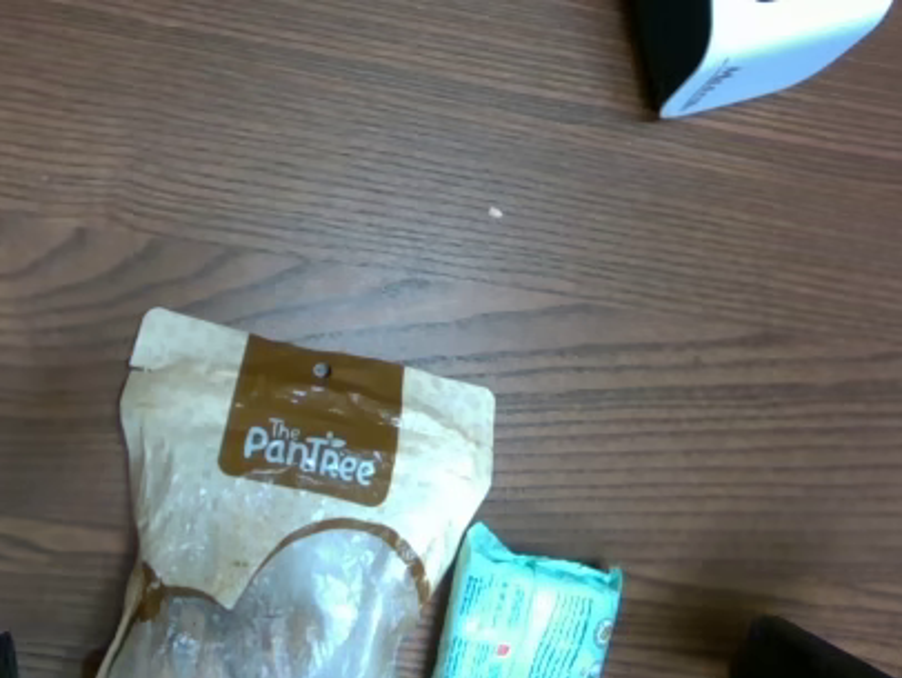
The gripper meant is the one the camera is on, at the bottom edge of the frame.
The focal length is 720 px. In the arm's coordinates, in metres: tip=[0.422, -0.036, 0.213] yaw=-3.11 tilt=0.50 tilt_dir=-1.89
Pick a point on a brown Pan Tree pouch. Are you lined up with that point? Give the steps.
Brown Pan Tree pouch: at (314, 454)
Going straight down, the gripper lands at: (260, 494)
Gap right in the image ≈ 0.021 m
Gap up in the image ≈ 0.015 m
Image right, in the arm's axes = (cos(yaw), sin(yaw)) = (cos(-3.11), sin(-3.11)) = (-1.000, -0.032)
Image up, in the arm's axes = (-sin(yaw), cos(yaw)) = (0.032, -1.000)
Move = gap right × image right + gap up × image up = 0.021 × (-1.000, -0.032) + 0.015 × (0.032, -1.000) = (-0.021, -0.016) m
New position = tip + move = (0.422, -0.036) + (-0.021, -0.016) = (0.401, -0.052) m
Distance to move = √((-0.021)² + (-0.016)²) = 0.026 m
Lined up (within 0.02 m)? 0.026 ≥ 0.02, so no
